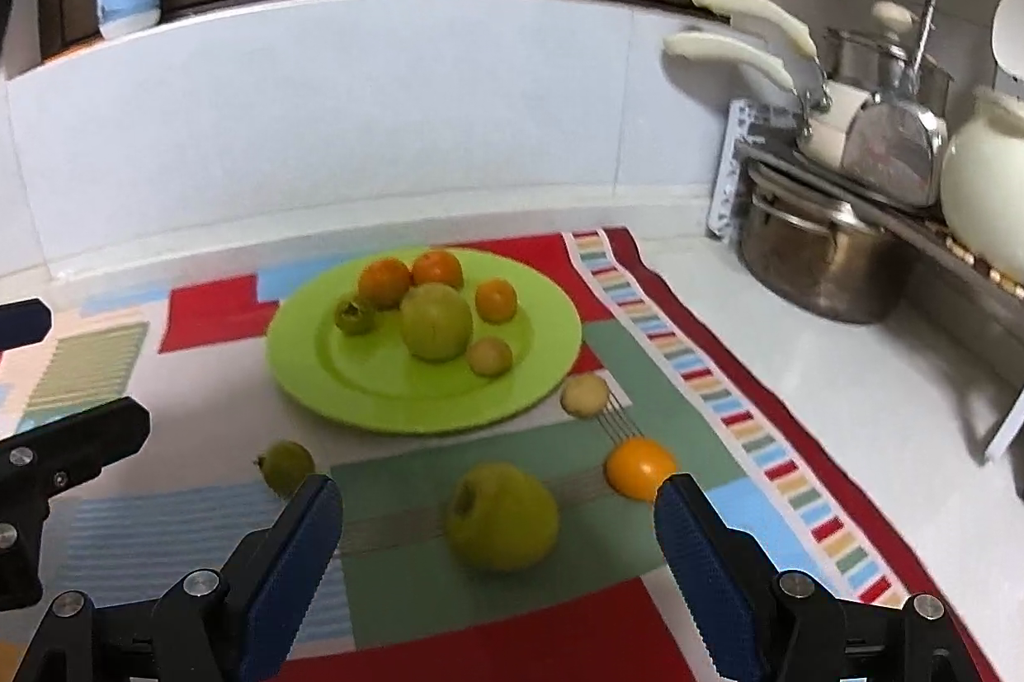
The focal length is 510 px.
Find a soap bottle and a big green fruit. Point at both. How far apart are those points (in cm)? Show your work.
Soap bottle: at (121, 5), depth ≈ 26.1 cm
Big green fruit: at (433, 313), depth ≈ 31.7 cm
Offset in the image plane ≈ 37.4 cm
Depth offset = 31.7 − 26.1 = 5.6 cm
Straight-line distance = √(offset in the image plane² + depth offset²) = √(37.4² + 5.6²) = 37.8 cm
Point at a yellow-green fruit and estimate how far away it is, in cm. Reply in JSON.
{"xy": [502, 522], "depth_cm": 19.8}
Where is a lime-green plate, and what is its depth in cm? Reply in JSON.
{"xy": [365, 381], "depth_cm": 31.9}
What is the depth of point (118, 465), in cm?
24.5
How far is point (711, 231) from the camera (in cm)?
53.5
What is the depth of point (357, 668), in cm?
17.3
